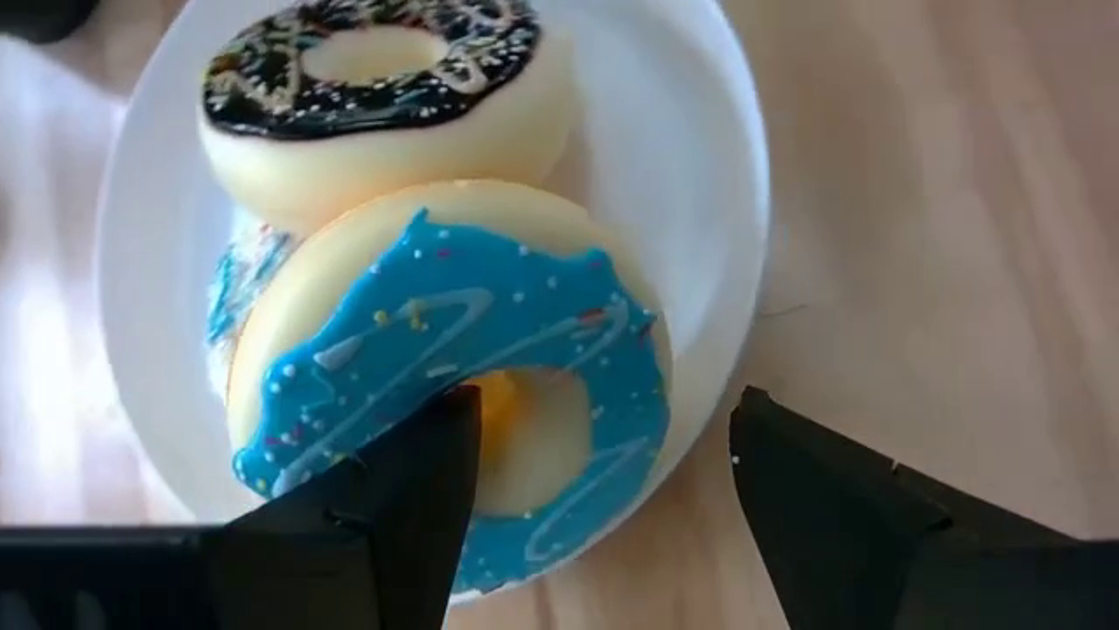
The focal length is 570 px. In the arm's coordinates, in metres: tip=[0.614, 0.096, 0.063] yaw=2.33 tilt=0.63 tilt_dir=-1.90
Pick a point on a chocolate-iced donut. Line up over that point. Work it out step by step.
Chocolate-iced donut: pixel (378, 88)
Going straight down, the gripper lands at: (616, 419)
Offset right in the image ≈ -0.033 m
Offset up in the image ≈ 0.056 m
Image right, in the arm's axes = (cos(yaw), sin(yaw)) = (cos(2.33), sin(2.33)) = (-0.688, 0.725)
Image up, in the arm's axes = (-sin(yaw), cos(yaw)) = (-0.725, -0.688)
Move = offset right × image right + offset up × image up = -0.033 × (-0.688, 0.725) + 0.056 × (-0.725, -0.688) = (-0.018, -0.062) m
Target = tip + move = (0.614, 0.096) + (-0.018, -0.062) = (0.596, 0.034) m
Length of the move = √((-0.018)² + (-0.062)²) = 0.065 m
Lined up before moving (within 0.02 m)? 0.065 ≥ 0.02, so no
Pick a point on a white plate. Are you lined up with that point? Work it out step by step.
White plate: pixel (735, 193)
Going straight down, the gripper lands at: (616, 419)
Offset right in the image ≈ 0.025 m
Offset up in the image ≈ 0.054 m
Image right, in the arm's axes = (cos(yaw), sin(yaw)) = (cos(2.33), sin(2.33)) = (-0.688, 0.725)
Image up, in the arm's axes = (-sin(yaw), cos(yaw)) = (-0.725, -0.688)
Move = offset right × image right + offset up × image up = 0.025 × (-0.688, 0.725) + 0.054 × (-0.725, -0.688) = (-0.056, -0.019) m
Target = tip + move = (0.614, 0.096) + (-0.056, -0.019) = (0.558, 0.077) m
Length of the move = √((-0.056)² + (-0.019)²) = 0.059 m
Lined up (within 0.02 m)? 0.059 ≥ 0.02, so no
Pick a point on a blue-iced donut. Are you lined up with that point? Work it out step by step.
Blue-iced donut: pixel (465, 357)
Going straight down, the gripper lands at: (616, 419)
Offset right in the image ≈ -0.016 m
Offset up in the image ≈ 0.009 m
Image right, in the arm's axes = (cos(yaw), sin(yaw)) = (cos(2.33), sin(2.33)) = (-0.688, 0.725)
Image up, in the arm's axes = (-sin(yaw), cos(yaw)) = (-0.725, -0.688)
Move = offset right × image right + offset up × image up = -0.016 × (-0.688, 0.725) + 0.009 × (-0.725, -0.688) = (0.004, -0.018) m
Target = tip + move = (0.614, 0.096) + (0.004, -0.018) = (0.618, 0.078) m
Length of the move = √(0.004² + (-0.018)²) = 0.018 m
Lined up (within 0.02 m)? 0.018 < 0.02, so yes
